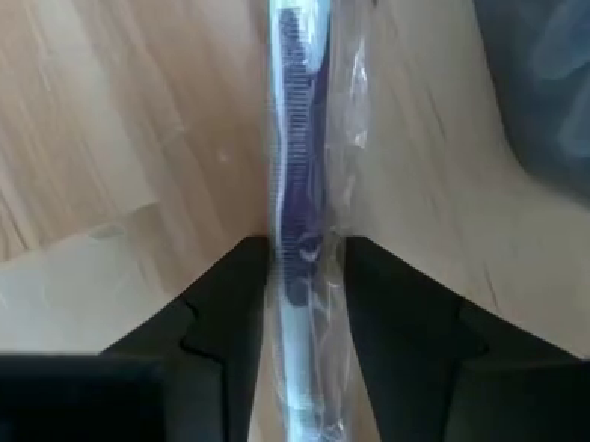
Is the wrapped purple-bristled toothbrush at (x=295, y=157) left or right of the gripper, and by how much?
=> left by 0.1 inches
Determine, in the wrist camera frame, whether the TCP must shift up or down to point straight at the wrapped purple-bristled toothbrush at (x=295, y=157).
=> up
